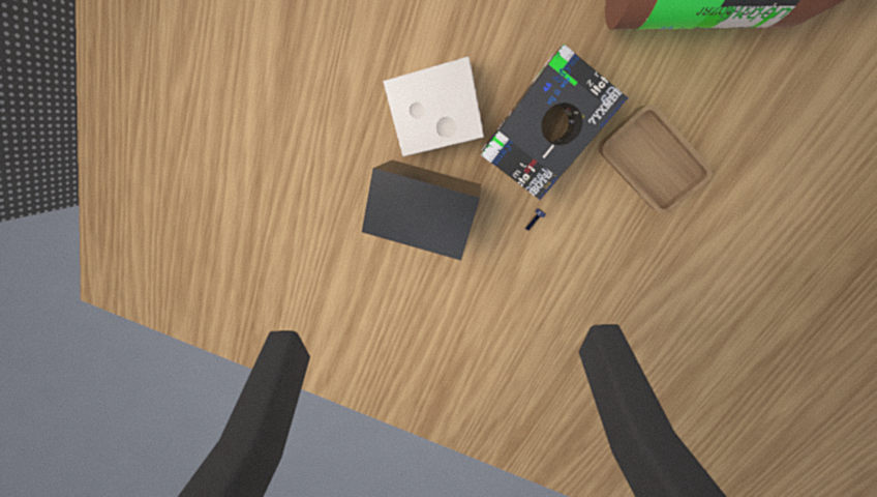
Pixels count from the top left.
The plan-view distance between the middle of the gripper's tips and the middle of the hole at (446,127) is 6.2 centimeters.
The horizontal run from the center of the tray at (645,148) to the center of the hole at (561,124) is 8.2 centimeters.
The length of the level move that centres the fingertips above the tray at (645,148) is 14.2 centimeters.
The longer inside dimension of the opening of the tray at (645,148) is 6.9 centimeters.
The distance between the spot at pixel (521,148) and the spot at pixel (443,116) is 6.1 centimeters.
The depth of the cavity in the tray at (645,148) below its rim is 0.8 centimeters.
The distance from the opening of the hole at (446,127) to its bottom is 0.5 centimeters.
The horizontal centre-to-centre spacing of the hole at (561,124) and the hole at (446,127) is 7.8 centimeters.
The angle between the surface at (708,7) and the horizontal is 54 deg.
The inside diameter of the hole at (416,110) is 1.1 centimeters.
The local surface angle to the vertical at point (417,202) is 90 deg.
